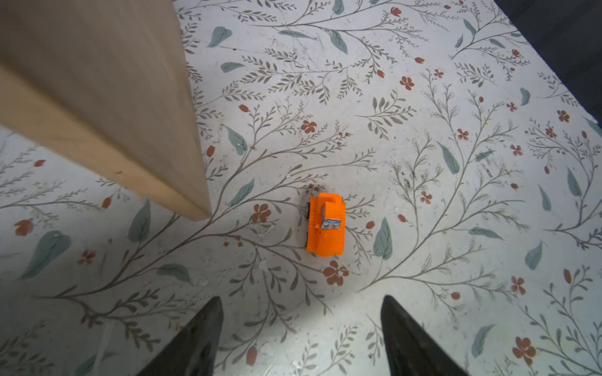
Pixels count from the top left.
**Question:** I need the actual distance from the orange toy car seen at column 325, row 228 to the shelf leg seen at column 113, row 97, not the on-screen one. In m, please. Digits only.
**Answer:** 0.126

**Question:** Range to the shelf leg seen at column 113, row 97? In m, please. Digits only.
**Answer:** 0.069

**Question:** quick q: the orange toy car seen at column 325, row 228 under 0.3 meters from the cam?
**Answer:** yes

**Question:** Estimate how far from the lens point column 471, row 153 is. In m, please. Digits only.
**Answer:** 0.220

